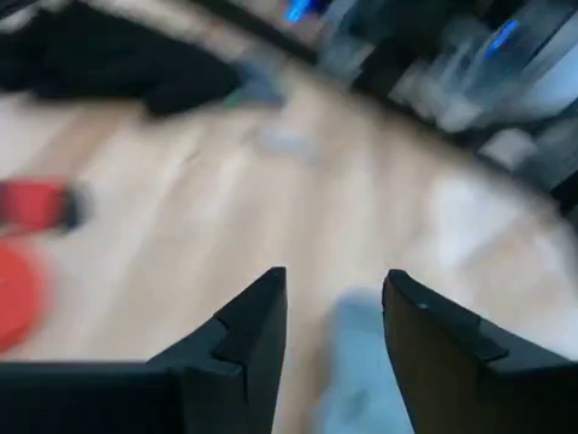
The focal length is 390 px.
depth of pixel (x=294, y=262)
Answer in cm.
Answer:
31.7 centimetres
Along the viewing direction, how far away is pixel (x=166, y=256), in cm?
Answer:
26.8 centimetres
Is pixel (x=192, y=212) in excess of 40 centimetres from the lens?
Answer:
no
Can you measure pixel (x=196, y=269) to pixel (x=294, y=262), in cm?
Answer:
8.1 centimetres
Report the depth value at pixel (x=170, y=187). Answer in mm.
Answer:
307 millimetres
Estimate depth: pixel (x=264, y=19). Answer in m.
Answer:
0.547 metres
